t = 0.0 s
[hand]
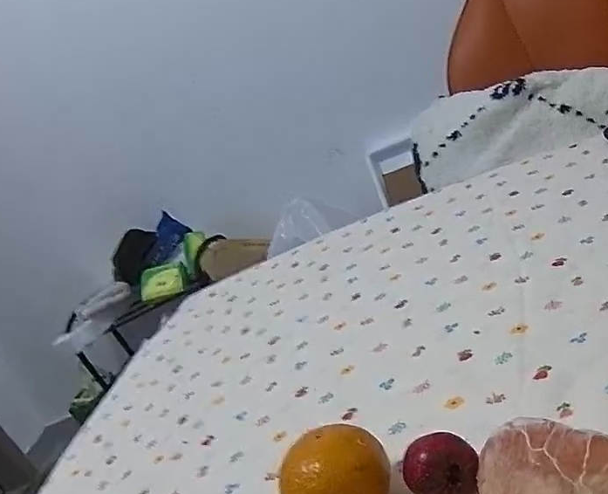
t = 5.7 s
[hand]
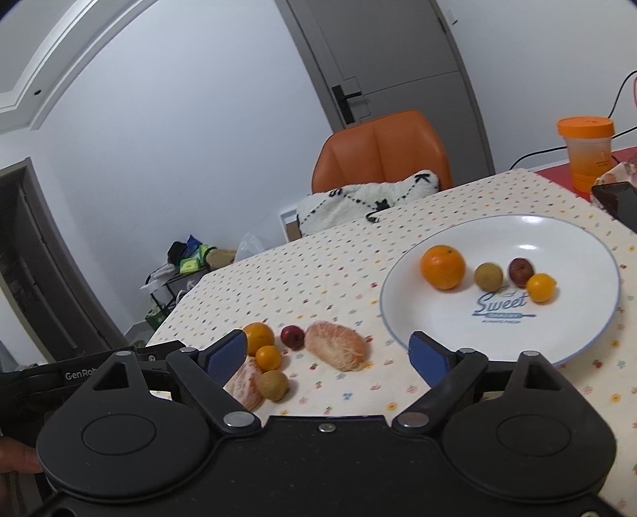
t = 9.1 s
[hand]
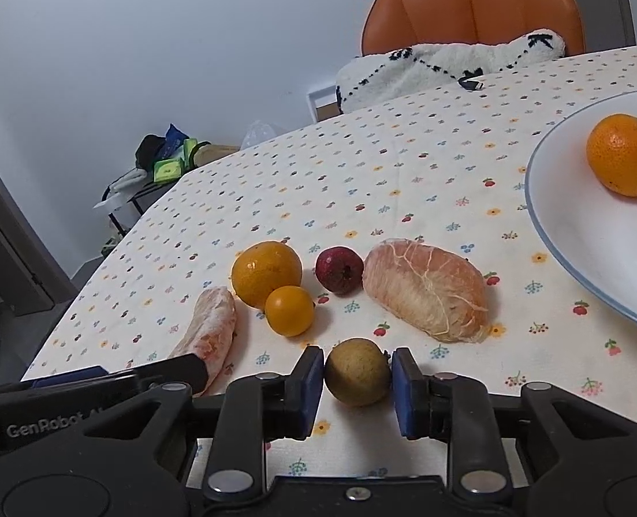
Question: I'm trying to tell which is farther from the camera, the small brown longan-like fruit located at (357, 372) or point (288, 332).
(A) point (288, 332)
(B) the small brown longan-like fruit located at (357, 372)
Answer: (A)

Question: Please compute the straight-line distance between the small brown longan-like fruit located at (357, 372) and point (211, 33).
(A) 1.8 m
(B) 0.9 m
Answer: (A)

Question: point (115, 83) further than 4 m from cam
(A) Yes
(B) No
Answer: (B)

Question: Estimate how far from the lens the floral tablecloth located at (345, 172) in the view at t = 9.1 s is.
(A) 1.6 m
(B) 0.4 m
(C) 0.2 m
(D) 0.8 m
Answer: (B)

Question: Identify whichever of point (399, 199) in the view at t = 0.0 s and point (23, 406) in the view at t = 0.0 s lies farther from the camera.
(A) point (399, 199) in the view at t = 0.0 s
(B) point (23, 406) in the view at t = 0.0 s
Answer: (B)

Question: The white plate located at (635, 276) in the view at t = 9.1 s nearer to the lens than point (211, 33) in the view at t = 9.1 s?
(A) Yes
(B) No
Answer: (A)

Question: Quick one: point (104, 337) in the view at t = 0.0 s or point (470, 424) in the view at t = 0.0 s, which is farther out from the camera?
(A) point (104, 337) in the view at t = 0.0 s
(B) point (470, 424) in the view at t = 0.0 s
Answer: (A)

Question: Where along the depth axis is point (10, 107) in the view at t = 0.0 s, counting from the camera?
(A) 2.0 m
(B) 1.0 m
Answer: (A)

